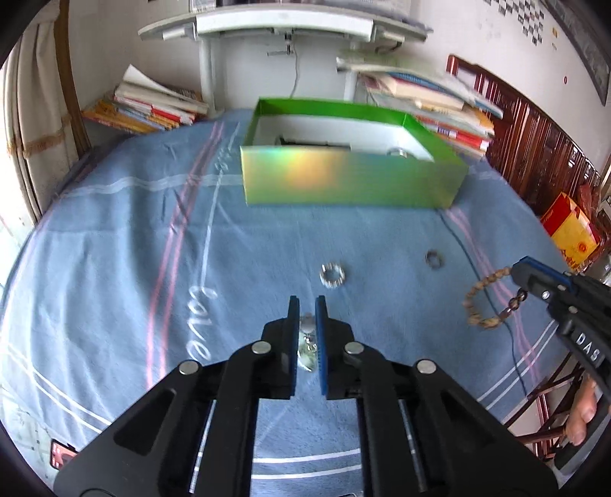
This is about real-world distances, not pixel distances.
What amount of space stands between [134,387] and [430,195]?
0.373 meters

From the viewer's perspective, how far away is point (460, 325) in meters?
0.178

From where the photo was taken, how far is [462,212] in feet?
0.915

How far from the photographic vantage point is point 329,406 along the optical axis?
0.443 feet

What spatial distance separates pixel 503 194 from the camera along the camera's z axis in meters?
0.348

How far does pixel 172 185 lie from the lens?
28.3cm

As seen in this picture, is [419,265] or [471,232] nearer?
[419,265]

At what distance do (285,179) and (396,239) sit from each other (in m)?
0.137

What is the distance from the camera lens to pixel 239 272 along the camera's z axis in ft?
0.671

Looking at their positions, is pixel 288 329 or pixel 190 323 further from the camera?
pixel 190 323

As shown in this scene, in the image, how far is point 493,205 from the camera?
313mm

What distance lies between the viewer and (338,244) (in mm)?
235

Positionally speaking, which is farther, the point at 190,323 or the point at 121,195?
the point at 121,195

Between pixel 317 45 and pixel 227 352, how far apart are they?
0.642 meters

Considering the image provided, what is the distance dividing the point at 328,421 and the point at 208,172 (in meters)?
0.326

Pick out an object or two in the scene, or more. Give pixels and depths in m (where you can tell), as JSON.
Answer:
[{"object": "green box", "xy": [343, 179], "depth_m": 0.243}, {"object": "bracelet", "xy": [485, 301]}, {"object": "dark cord", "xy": [460, 243]}]

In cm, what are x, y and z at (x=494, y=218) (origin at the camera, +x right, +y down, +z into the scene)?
(30.7, -3.8, 28.9)

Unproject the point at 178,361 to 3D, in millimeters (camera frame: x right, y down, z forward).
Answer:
(-97, 91, 144)
